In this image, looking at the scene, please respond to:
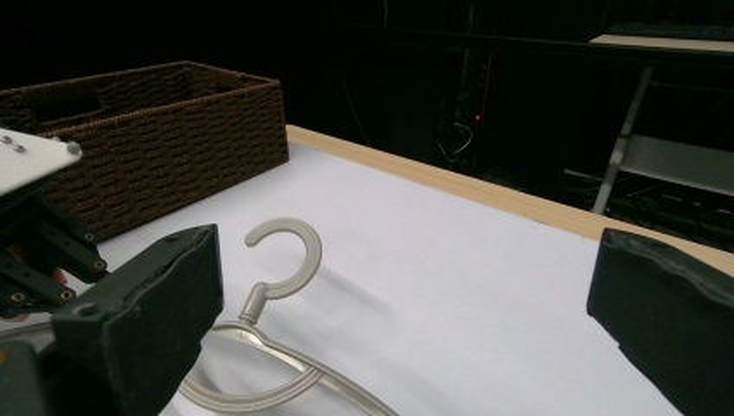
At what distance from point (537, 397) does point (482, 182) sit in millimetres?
341

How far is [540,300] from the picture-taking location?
0.320 metres

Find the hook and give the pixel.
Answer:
(314, 252)

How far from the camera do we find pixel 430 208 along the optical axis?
17.72 inches

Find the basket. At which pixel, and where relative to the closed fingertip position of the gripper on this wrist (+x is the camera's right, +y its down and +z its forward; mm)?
(156, 137), offset (-243, -84, 305)

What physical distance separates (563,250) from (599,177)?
1.579m

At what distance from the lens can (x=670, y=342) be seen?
7.1cm

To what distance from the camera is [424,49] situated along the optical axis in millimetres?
1422

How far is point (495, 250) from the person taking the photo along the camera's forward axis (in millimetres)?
379

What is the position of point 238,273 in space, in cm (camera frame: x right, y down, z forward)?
(-12.4, 6.3, 36.4)

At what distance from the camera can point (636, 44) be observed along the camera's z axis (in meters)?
1.020

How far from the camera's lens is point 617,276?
0.272 feet

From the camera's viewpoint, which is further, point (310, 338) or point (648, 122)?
point (648, 122)

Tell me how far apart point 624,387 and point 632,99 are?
4.909ft

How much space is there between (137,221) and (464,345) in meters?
0.378

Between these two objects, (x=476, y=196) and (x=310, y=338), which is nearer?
(x=310, y=338)

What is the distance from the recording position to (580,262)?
0.358 meters

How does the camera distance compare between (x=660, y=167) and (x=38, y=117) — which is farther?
(x=660, y=167)

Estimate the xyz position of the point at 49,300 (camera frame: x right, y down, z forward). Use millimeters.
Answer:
(-196, 57, 231)
